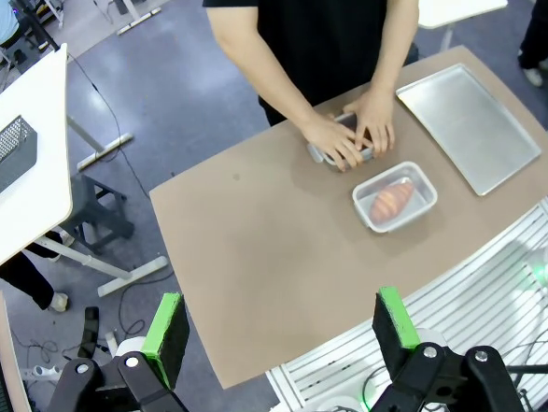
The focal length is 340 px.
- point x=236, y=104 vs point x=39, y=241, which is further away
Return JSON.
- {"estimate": "point x=236, y=104"}
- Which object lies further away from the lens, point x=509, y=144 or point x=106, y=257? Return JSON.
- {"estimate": "point x=106, y=257"}
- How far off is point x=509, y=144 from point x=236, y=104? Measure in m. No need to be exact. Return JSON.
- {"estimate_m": 1.75}
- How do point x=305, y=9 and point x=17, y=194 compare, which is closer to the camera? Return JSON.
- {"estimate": "point x=305, y=9"}
